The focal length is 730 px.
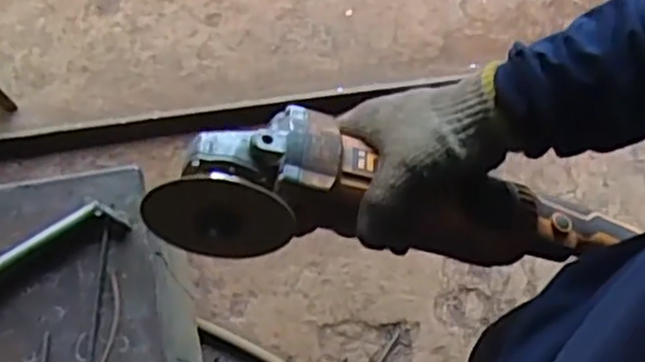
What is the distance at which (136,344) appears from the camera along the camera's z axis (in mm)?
712

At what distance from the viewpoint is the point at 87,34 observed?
56.62 inches

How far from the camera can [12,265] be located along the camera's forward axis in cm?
71.3

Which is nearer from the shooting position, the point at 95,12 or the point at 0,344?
the point at 0,344

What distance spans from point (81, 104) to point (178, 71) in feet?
0.621

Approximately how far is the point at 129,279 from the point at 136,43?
2.652 feet

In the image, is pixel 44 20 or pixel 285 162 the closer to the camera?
pixel 285 162

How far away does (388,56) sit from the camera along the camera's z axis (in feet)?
4.701

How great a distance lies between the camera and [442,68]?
1409 mm

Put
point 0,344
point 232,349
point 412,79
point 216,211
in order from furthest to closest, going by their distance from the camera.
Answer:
point 412,79
point 232,349
point 0,344
point 216,211

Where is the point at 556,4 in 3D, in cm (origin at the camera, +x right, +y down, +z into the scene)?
(47.4, -35.8, 148.1)

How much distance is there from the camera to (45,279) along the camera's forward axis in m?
0.733

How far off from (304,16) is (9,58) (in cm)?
57.7

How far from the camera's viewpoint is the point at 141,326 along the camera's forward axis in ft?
2.357

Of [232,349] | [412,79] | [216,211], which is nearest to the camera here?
[216,211]

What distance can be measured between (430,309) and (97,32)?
32.46 inches

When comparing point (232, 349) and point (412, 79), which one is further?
point (412, 79)

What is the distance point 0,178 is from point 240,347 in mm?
528

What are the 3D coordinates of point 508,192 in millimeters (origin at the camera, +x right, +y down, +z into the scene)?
(128, 8, 503)

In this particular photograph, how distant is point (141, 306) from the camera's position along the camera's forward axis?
0.727m

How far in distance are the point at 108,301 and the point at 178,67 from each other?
766mm

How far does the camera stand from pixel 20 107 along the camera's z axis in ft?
4.517

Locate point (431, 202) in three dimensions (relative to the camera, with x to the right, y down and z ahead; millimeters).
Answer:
(70, 14, 469)
